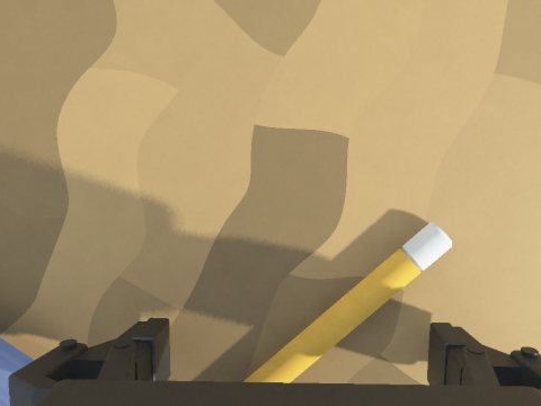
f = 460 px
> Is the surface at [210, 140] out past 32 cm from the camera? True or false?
false
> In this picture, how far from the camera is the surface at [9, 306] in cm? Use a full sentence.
Measured from the camera, the surface at [9, 306] is 16.6 cm away.
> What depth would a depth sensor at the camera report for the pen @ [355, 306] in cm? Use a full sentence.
The z-distance from the camera to the pen @ [355, 306] is 14.6 cm.
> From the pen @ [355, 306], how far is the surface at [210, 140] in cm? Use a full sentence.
Going straight from the pen @ [355, 306] to the surface at [210, 140] covers 7.2 cm.
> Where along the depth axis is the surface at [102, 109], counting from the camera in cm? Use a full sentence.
From the lens, the surface at [102, 109] is about 15.4 cm away.
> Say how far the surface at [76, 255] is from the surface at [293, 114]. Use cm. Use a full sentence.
The Euclidean distance from the surface at [76, 255] to the surface at [293, 114] measures 8.8 cm.
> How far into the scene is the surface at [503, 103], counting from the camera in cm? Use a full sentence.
From the look of it, the surface at [503, 103] is 14.2 cm from the camera.
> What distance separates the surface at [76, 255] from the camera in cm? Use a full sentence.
The distance between the lens and the surface at [76, 255] is 16.1 cm.
